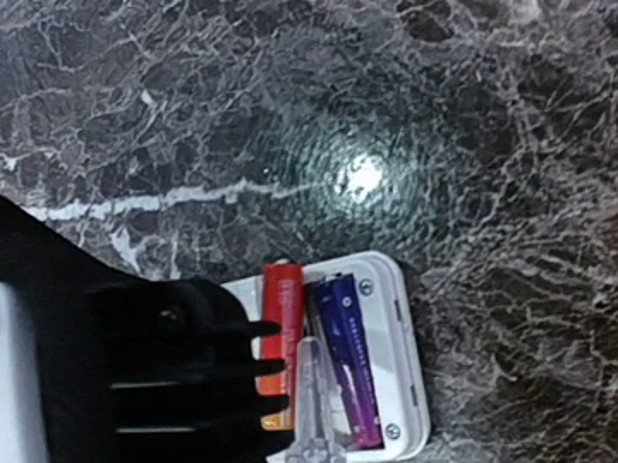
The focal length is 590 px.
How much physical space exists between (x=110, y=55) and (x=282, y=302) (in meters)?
0.142

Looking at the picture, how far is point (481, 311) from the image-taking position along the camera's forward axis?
0.468 feet

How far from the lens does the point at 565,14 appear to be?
138mm

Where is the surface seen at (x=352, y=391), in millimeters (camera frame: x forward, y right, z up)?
(140, 11, -39)

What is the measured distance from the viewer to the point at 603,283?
0.420 ft

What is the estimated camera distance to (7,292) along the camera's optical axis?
0.062 m

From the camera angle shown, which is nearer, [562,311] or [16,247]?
[16,247]

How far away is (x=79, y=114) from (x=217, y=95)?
0.246 feet

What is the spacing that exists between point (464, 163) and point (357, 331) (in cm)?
5.1

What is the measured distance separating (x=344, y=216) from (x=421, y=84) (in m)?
0.043

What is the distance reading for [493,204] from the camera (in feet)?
0.472

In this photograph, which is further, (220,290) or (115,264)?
(115,264)

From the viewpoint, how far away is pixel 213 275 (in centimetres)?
18.6

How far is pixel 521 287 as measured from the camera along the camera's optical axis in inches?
5.44

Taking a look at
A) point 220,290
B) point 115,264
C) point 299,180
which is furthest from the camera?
point 115,264

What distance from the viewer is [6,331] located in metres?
0.061

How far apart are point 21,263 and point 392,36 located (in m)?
0.130

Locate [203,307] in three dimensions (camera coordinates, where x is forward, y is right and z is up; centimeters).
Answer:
(7.1, -1.3, -0.9)

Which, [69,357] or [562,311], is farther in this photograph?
[562,311]

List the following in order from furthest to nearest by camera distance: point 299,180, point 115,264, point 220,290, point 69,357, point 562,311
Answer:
point 115,264 → point 299,180 → point 562,311 → point 220,290 → point 69,357

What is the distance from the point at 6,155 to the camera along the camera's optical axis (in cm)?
25.8

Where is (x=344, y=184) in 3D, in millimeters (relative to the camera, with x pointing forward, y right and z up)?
(166, 10, 13)

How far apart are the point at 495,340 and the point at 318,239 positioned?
0.189 feet
